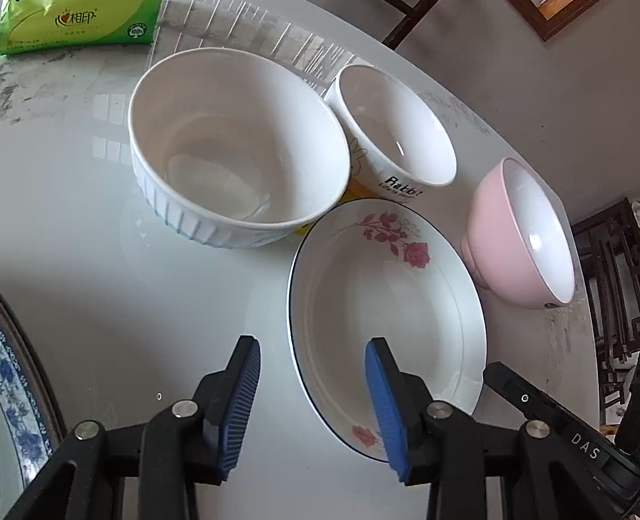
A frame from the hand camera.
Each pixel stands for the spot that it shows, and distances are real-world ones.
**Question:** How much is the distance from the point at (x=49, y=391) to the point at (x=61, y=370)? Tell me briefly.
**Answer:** 1.0 inches

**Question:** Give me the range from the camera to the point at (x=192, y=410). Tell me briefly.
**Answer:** About 2.9 inches from the camera.

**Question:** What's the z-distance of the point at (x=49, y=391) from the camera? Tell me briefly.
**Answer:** Roughly 3.7 inches.

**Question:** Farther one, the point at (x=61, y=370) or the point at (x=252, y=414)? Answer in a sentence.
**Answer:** My answer is the point at (x=252, y=414).

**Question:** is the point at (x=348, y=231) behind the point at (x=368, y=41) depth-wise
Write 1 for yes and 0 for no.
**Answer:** 0

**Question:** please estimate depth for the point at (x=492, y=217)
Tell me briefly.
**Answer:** Looks like 9.8 inches.

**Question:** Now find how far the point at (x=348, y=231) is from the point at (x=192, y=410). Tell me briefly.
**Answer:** Around 6.5 inches, point to point.

